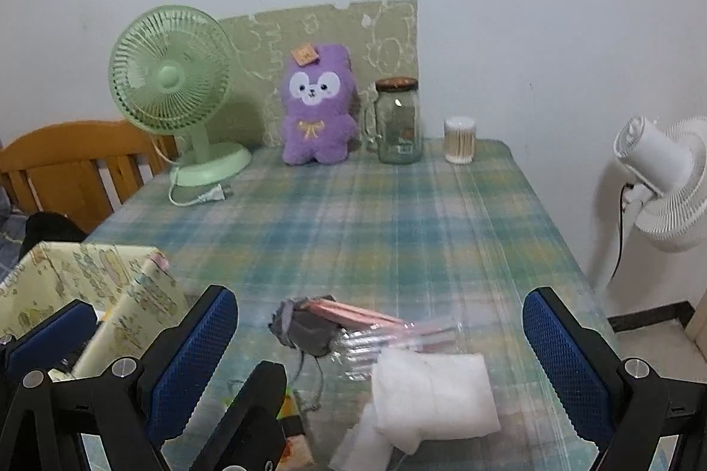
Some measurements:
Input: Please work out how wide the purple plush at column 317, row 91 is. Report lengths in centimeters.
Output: Around 11.8 cm, I'd say.
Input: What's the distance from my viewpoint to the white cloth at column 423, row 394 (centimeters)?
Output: I'd estimate 21.8 cm.
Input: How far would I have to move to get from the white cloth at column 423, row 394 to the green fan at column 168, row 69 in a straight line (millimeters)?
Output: Somewhere around 534 mm.
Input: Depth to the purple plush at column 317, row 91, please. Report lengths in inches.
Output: Somewhere near 24.2 in.
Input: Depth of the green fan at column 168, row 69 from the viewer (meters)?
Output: Looks like 0.470 m.
